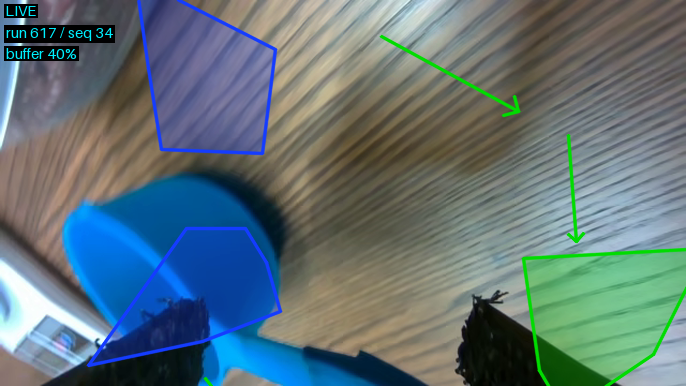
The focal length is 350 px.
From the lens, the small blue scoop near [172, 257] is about 12.1 cm away.
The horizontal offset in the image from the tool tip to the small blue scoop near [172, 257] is 5.9 cm left.
